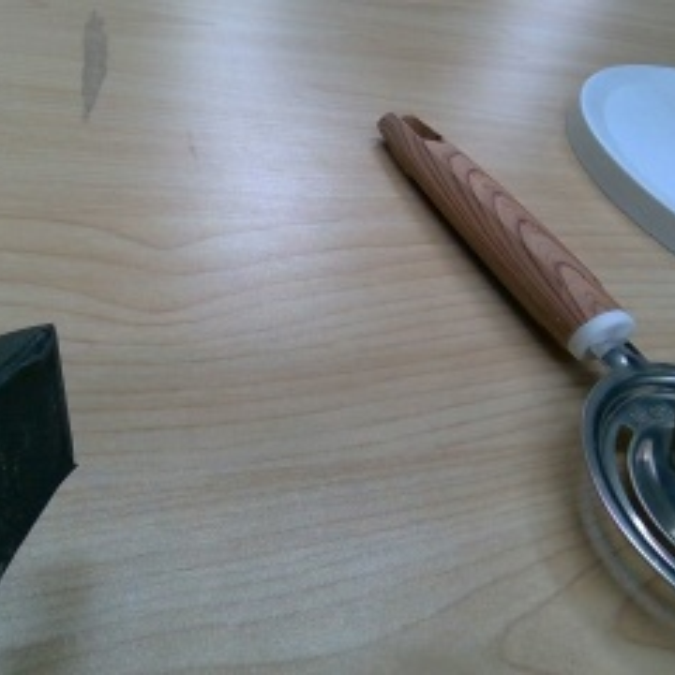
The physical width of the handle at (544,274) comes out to two centimetres.
